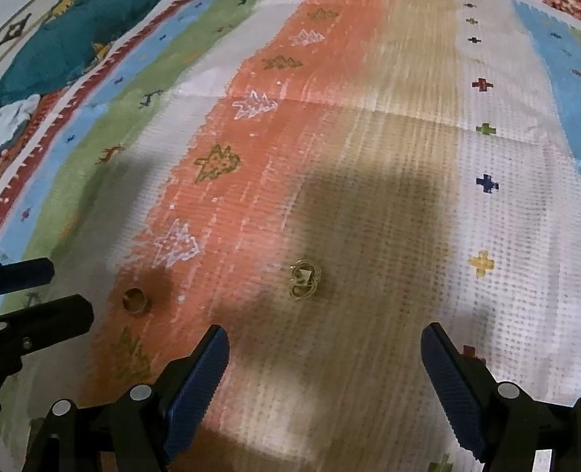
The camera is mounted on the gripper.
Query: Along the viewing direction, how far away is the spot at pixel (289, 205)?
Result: Approx. 19.5 cm.
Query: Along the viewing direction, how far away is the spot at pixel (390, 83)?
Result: Approx. 23.5 cm.
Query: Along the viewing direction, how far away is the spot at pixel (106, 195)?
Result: Approx. 24.3 cm.
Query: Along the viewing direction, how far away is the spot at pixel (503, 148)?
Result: Approx. 18.1 cm.
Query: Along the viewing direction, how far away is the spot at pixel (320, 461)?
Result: Approx. 12.4 cm.
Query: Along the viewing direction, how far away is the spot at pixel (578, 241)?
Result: Approx. 13.7 cm.
